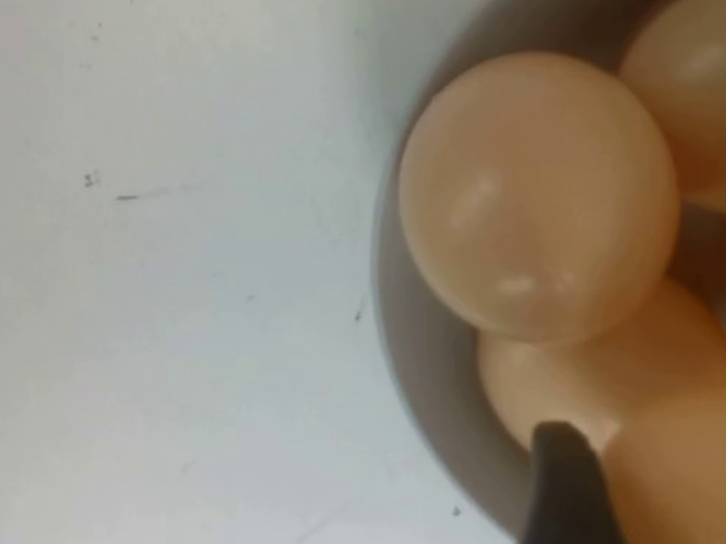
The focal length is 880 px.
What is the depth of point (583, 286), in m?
0.127
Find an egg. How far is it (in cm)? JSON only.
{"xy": [539, 192], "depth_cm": 12.7}
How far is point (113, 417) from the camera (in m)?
0.251
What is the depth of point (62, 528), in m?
0.267
